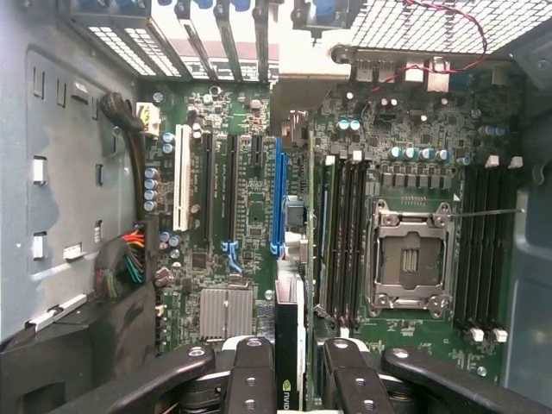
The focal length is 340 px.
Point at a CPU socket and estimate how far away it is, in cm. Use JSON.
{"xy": [409, 254], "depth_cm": 29.4}
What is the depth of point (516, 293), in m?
0.29
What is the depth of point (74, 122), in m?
0.20
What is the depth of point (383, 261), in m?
0.29
